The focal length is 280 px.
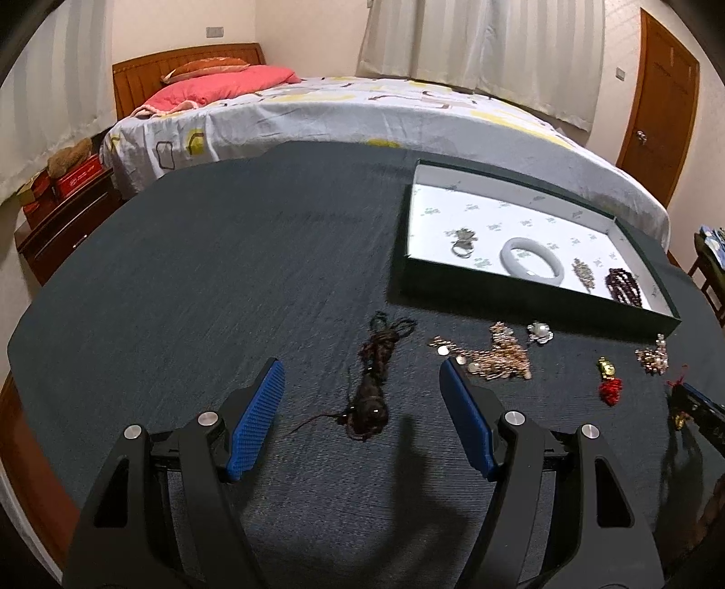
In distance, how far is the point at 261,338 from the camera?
0.568 ft

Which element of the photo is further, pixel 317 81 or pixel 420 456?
pixel 317 81

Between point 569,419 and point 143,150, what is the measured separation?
120.3cm

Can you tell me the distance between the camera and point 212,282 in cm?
20.7

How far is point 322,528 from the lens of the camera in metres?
0.097

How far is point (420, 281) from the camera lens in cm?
19.1

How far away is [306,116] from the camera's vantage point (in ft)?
1.819

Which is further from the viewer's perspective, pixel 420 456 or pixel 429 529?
pixel 420 456

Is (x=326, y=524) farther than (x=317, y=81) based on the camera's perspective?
No

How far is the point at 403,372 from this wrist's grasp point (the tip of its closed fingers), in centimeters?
4.2

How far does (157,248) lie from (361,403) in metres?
0.264

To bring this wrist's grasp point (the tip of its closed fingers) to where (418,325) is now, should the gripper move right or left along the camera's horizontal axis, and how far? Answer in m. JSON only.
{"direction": "right", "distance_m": 0.038}

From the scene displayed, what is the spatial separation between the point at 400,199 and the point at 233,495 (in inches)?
12.36

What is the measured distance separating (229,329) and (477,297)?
17.6 cm

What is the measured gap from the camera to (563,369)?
15.9 cm

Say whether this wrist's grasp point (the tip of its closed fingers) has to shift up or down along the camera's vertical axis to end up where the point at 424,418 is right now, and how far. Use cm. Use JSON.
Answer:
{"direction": "down", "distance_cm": 3.5}

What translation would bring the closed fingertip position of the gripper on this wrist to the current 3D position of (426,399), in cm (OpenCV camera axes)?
(3.6, 2.6, 1.8)

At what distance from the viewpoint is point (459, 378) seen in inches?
3.87

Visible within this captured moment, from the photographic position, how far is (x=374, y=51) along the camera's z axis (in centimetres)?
134.3

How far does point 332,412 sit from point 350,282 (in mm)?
101

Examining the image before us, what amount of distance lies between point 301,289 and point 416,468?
0.144 m

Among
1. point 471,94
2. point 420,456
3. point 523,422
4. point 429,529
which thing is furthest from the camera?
point 471,94

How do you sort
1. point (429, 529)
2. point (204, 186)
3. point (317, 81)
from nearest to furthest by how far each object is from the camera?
point (429, 529) < point (204, 186) < point (317, 81)

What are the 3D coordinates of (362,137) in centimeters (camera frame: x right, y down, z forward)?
(0.0, -34.0, 54.9)

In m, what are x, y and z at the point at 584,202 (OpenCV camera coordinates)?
(0.468, -0.191, 0.430)

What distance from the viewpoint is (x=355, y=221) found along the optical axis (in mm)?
270

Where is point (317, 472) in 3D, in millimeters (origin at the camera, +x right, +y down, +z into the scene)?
(-23, 90, 118)
